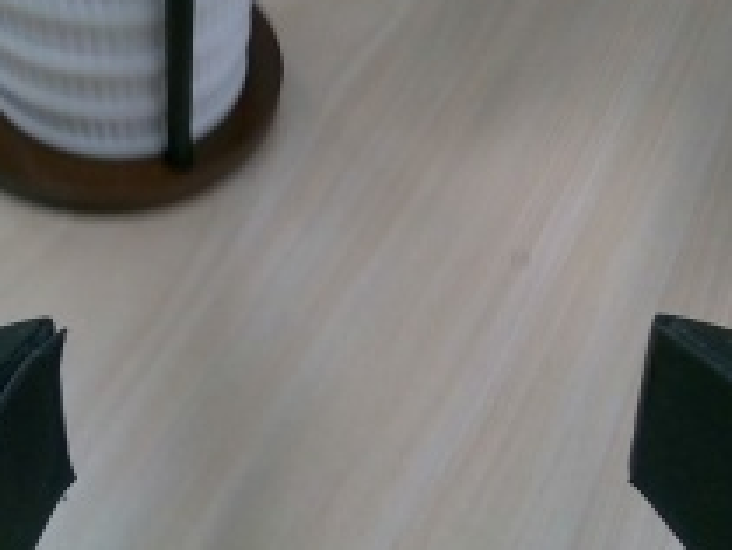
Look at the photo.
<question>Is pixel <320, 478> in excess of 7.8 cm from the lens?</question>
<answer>yep</answer>
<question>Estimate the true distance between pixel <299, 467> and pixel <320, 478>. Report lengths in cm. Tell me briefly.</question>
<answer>The distance separating pixel <299, 467> and pixel <320, 478> is roughly 0.6 cm.</answer>
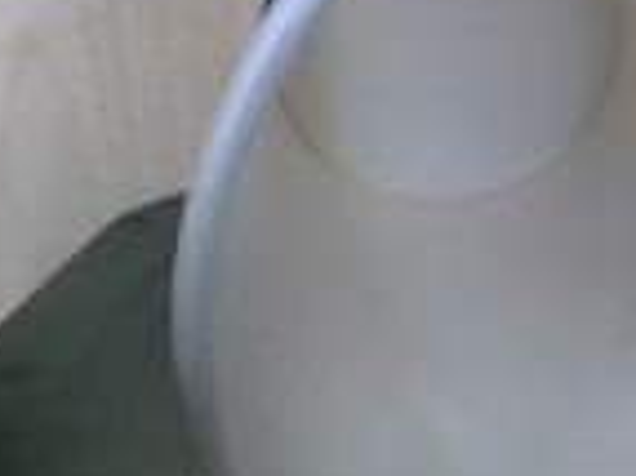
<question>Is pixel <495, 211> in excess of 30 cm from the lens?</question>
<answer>nope</answer>
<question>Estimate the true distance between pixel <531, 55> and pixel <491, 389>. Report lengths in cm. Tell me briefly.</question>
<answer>The distance separating pixel <531, 55> and pixel <491, 389> is roughly 5.8 cm.</answer>
